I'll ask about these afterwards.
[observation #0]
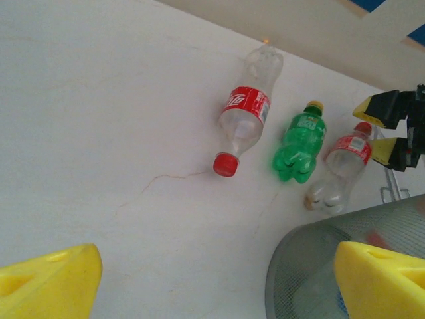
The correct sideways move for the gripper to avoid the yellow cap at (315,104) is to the left.
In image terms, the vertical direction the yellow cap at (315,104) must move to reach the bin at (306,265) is down.
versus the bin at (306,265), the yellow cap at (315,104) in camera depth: farther
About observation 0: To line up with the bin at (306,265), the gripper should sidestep right.
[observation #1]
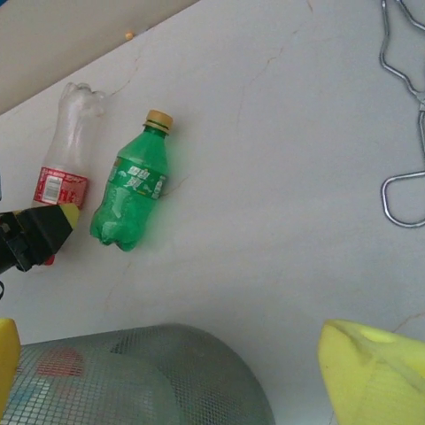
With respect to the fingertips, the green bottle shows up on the left side of the frame.
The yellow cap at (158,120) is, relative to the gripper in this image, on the left.
